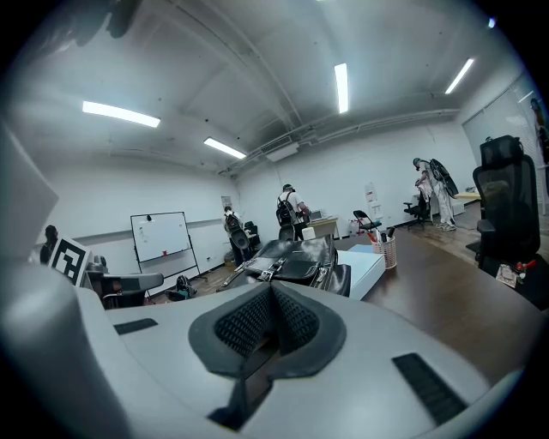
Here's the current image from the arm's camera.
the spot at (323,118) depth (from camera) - 2.41 meters
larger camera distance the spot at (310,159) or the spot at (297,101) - the spot at (310,159)
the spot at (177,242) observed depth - 2.50 meters
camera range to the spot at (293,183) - 3.92 meters
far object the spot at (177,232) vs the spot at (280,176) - the spot at (280,176)
